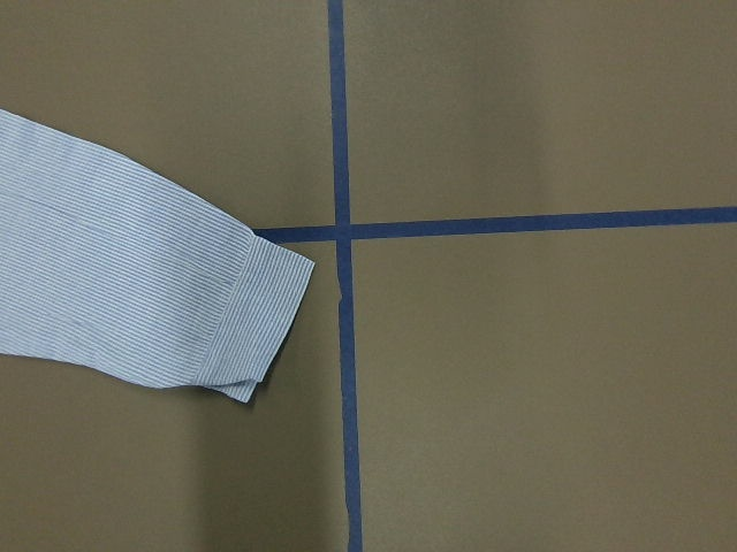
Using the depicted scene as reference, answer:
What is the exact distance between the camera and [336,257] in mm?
350

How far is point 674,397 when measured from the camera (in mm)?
338

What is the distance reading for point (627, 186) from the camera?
340mm

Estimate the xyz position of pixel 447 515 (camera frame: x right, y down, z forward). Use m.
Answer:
(0.050, 0.157, 0.345)

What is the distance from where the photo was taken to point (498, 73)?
0.345m

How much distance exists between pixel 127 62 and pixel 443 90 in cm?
21.3

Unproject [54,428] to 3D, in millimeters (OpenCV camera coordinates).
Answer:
(-214, 105, 360)

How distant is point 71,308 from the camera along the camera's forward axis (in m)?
0.358

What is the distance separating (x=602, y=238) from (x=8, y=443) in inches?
16.50

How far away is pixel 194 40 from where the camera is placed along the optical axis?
1.165 feet

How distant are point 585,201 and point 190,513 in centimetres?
33.0

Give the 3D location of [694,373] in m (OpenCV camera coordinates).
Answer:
(0.207, 0.063, 0.338)

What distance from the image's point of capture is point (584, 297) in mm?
341

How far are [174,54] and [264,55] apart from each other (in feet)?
0.200

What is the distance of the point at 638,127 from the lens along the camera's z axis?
0.340 metres

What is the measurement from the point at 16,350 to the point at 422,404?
275 millimetres

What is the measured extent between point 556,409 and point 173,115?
31.8cm

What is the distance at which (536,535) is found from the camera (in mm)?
342
